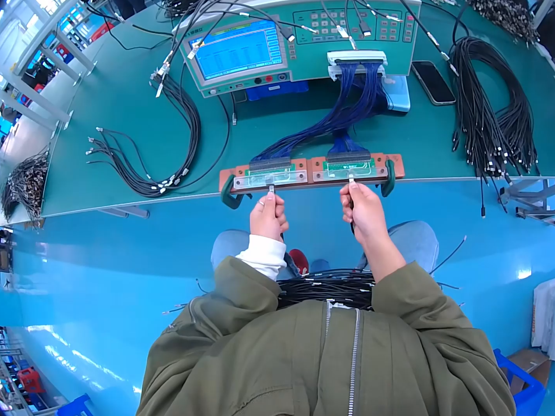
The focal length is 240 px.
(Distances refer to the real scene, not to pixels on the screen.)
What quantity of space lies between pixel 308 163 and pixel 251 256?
0.200 m

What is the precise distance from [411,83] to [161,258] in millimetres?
1625

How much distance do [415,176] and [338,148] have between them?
0.540ft

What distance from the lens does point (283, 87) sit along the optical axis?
19.20 inches

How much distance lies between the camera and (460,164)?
397 millimetres

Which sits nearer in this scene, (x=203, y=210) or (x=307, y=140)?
(x=307, y=140)

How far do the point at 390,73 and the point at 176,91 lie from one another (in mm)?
541

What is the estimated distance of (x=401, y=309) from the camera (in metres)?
0.301

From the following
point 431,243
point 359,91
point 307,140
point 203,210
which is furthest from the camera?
point 203,210

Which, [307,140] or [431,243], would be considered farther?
[431,243]

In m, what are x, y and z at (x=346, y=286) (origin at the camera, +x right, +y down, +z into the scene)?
(0.143, 0.167, 0.472)

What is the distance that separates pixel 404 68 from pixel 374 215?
30.1 cm

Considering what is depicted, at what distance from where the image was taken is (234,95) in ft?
1.719

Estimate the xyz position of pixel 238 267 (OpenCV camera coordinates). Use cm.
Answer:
(-6.4, 9.6, 37.8)

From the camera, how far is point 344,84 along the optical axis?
0.343m

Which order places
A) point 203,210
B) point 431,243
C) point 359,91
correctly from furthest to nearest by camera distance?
point 203,210, point 431,243, point 359,91

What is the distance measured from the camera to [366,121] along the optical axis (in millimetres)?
449

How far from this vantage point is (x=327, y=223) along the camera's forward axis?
1150mm

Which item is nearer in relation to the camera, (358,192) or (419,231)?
(358,192)

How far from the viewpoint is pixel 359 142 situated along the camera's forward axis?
430 millimetres

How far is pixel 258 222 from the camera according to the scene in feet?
1.336

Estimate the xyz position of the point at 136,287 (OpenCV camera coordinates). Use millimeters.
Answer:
(-1107, 596, 1537)

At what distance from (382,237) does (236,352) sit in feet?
0.910
